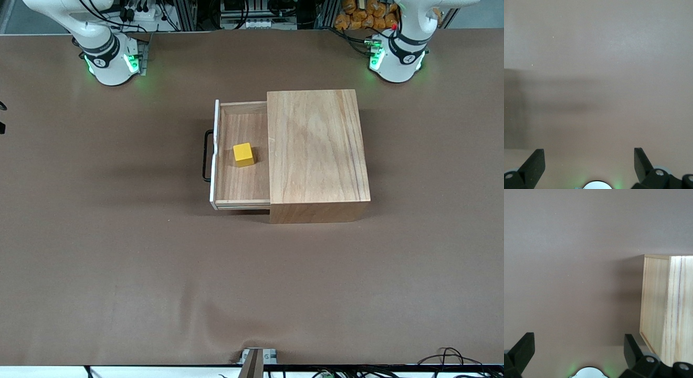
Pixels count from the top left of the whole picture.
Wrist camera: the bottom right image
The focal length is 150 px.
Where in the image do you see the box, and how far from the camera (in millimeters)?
(682, 311), 451 millimeters

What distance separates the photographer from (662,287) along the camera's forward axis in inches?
18.48

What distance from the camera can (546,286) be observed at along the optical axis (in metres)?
0.630

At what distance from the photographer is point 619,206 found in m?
0.581

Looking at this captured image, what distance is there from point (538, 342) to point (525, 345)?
2.084 feet

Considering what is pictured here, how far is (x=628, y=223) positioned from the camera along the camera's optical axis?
596mm

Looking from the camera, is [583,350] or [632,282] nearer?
[632,282]

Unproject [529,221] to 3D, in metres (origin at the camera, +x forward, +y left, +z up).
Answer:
(0.575, 0.268, 0.242)

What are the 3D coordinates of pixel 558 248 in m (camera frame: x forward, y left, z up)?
(0.602, 0.159, 0.141)

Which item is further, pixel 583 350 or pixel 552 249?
pixel 583 350

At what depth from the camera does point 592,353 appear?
704mm

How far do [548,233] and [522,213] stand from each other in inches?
4.60

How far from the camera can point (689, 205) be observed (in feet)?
1.947

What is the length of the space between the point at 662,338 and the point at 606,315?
25.8 centimetres

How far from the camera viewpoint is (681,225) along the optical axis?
607 millimetres

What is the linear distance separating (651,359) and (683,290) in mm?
390

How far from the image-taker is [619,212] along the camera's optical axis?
1.922 feet

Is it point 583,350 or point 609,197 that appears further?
point 583,350
